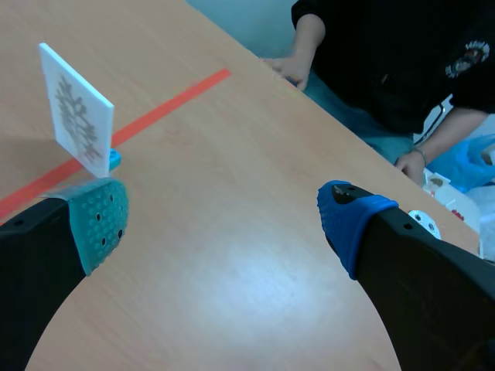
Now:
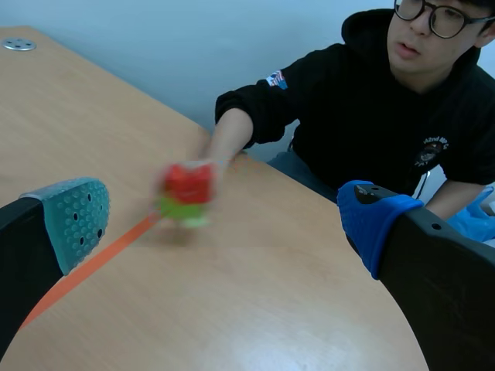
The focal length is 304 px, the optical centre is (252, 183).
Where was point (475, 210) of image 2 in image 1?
[474, 157]
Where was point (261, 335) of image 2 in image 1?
[256, 245]
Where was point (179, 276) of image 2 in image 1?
[178, 180]
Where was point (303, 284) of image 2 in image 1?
[303, 202]
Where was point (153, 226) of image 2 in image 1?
[152, 124]
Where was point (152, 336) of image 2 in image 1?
[149, 235]
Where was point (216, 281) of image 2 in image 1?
[216, 189]
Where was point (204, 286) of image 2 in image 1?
[203, 192]
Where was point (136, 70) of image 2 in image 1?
out of view
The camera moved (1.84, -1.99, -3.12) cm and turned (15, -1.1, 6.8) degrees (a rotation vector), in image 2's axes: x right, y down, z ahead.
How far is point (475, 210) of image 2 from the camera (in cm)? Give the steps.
Match in image 1: (474, 157)
Lens distortion: small
Without the rotation = (474, 157) rotated by (-15, 1.1, -6.8) degrees = (483, 210)
Disparity in x = 483 − 475 = 8 px, too small to triangulate
Estimated depth ≈ 165.0 cm
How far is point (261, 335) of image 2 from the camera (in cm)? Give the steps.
Match in image 1: (256, 245)
Lens distortion: small
Without the rotation = (256, 245) rotated by (-15, 1.1, -6.8) degrees = (276, 333)
Disparity in x = 276 − 261 = 15 px
Pixels from centre = 276 − 252 = 24 px
Depth = (focal length × move right − pixels from centre × move ahead) ÷ disparity = (304 × 1.84 − 24 × (-3.12)) ÷ 15 = (559.36 − (-74.88)) ÷ 15 = 634.24 ÷ 15 = 42.3 cm
